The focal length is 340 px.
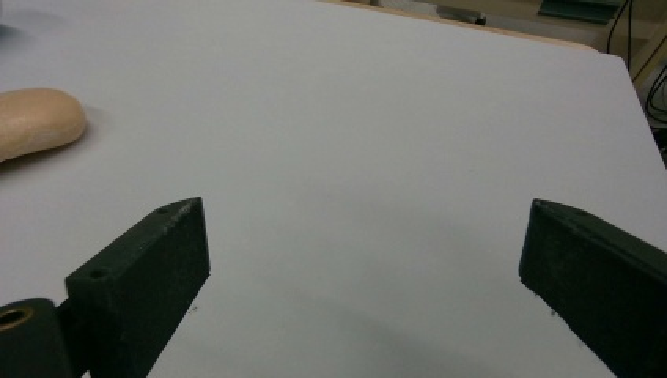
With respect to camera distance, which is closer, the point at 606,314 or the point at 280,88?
the point at 606,314

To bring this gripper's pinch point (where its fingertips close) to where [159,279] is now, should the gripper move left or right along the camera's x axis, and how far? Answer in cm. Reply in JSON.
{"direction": "left", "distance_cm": 4.5}

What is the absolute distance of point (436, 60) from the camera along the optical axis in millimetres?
301

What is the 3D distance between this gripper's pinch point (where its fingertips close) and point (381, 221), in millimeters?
62

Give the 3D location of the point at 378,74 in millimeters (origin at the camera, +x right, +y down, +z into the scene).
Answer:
(37, -93, 279)

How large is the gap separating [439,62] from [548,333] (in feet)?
0.769

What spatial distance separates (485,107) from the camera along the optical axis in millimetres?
249

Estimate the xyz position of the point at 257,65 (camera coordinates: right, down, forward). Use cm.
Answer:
(-6.3, -10.3, 28.5)

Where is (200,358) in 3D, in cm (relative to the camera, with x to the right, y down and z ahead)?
(-4.8, 6.2, 12.4)

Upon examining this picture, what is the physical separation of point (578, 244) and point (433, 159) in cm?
13.7

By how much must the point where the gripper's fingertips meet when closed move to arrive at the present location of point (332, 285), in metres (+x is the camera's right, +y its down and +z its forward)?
(-0.009, 0.035, 0.034)

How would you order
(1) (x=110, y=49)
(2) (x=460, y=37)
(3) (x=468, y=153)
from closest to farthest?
1. (3) (x=468, y=153)
2. (1) (x=110, y=49)
3. (2) (x=460, y=37)

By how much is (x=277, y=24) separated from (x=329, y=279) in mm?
292

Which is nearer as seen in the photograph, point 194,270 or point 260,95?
point 194,270

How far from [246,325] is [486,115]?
208 mm

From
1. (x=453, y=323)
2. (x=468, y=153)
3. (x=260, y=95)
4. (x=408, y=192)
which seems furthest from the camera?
(x=260, y=95)

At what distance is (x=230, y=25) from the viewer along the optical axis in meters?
0.342

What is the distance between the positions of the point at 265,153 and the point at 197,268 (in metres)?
0.127

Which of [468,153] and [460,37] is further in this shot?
[460,37]

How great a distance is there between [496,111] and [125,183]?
9.67 inches

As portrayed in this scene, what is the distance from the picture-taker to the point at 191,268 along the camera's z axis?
3.27 inches

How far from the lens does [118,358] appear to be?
61mm

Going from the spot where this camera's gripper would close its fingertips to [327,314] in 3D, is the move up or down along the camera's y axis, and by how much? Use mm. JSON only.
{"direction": "down", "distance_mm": 44}

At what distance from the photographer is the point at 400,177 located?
0.195m

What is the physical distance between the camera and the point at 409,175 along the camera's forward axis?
0.196 metres

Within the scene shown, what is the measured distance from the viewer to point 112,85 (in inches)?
10.07

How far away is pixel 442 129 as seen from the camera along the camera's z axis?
0.228 m
